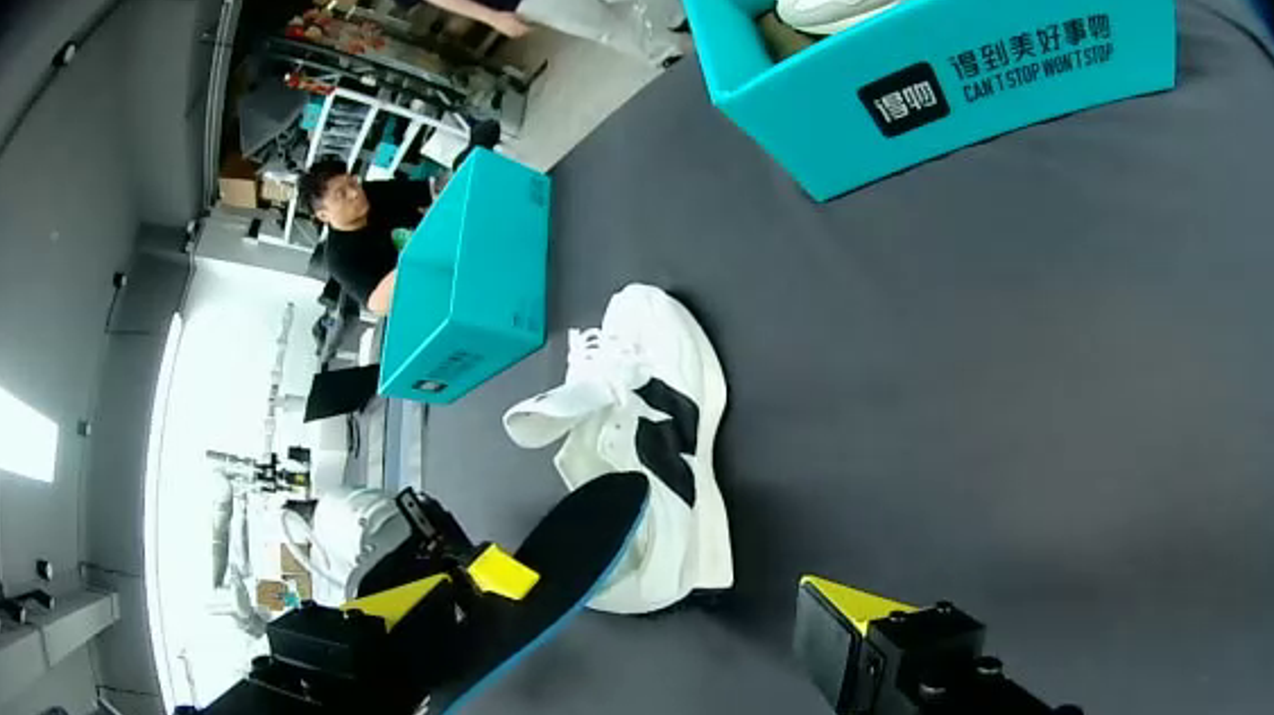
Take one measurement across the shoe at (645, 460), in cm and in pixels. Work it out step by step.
True span ≈ 25.3 cm
Endpoints: (580, 328), (711, 594)
Apparent span = √((711 − 580)² + (594 − 328)²) = 297 px
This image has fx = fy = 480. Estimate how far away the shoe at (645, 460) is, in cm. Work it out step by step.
Depth = focal length × true span / apparent span = 480 × 25.3 / 297 = 40.9 cm
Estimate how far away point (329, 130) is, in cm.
254.7
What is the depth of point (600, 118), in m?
2.111
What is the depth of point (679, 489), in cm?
34.5
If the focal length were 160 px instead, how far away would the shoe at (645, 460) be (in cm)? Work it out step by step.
Depth = focal length × true span / apparent span = 160 × 25.3 / 297 = 13.6 cm
